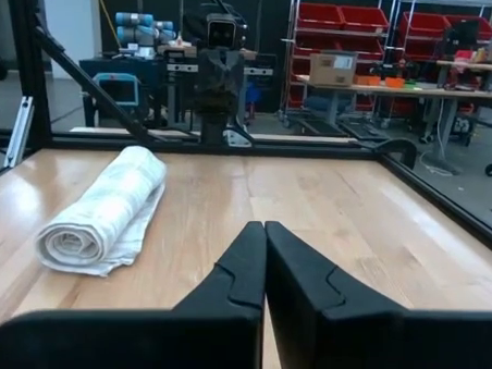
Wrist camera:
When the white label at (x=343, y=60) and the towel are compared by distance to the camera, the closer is the towel.
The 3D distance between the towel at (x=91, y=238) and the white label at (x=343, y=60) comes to 2.83 m.
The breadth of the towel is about 0.10 m.
